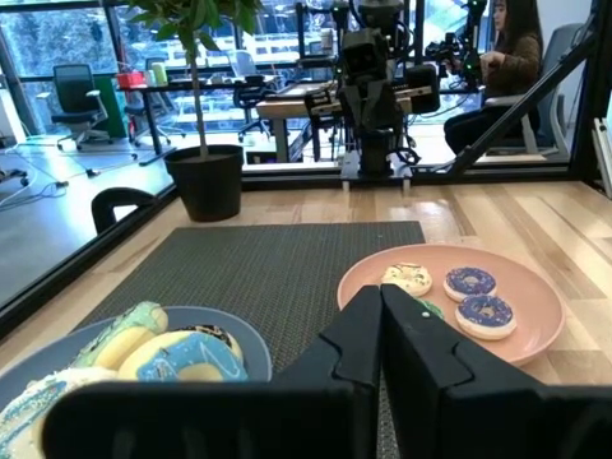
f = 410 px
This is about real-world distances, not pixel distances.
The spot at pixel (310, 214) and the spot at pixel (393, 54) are 0.262 metres apart.
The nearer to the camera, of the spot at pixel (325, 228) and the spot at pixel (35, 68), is the spot at pixel (325, 228).
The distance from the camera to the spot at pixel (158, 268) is 0.483 metres.
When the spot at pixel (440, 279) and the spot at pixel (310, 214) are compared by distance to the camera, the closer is the spot at pixel (440, 279).
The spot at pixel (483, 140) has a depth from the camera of 0.651 metres.
